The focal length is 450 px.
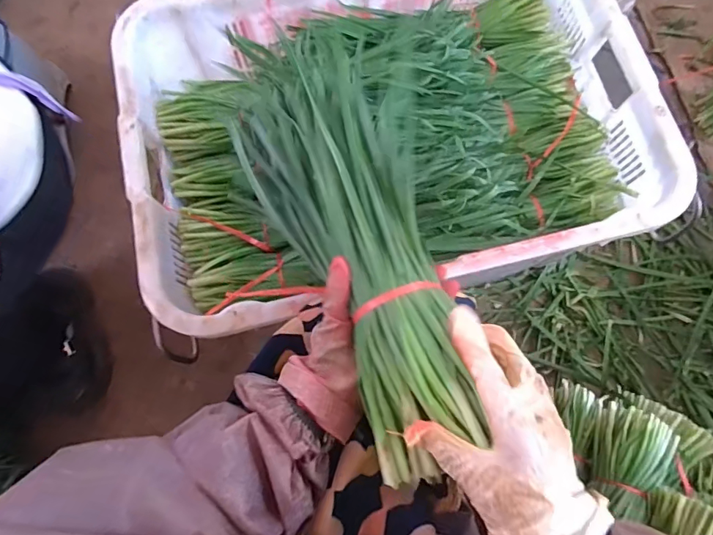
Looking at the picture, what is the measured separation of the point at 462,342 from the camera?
0.30 m

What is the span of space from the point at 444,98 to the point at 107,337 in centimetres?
71.3

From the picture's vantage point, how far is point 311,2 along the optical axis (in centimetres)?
67.1

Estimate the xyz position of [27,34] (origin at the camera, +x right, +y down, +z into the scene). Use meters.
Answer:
(-0.777, -0.551, 1.097)

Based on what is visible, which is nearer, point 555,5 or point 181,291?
point 181,291

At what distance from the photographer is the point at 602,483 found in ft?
2.00

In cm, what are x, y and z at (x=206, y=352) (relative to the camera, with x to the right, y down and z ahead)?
(-27.9, 16.0, 85.5)

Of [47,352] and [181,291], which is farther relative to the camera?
[47,352]

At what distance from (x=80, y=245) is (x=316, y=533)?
2.885 ft

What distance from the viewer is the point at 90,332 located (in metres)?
0.82

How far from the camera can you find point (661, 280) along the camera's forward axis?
2.862 ft

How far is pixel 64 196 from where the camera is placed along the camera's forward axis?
1.975 ft

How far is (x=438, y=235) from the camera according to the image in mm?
600

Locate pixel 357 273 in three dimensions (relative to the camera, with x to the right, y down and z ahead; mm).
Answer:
(1, 5, 357)

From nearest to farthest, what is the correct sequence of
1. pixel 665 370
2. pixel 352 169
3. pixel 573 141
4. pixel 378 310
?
pixel 378 310 → pixel 352 169 → pixel 573 141 → pixel 665 370

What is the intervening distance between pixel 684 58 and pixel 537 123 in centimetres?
69.0

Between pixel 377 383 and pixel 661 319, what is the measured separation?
2.530ft

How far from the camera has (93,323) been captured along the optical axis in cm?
82.1

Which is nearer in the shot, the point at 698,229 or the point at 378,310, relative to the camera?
the point at 378,310

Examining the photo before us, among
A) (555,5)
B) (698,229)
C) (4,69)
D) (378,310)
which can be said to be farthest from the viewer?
(698,229)

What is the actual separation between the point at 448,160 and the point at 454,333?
37.1 cm

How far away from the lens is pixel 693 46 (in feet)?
3.48

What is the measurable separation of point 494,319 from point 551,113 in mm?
376
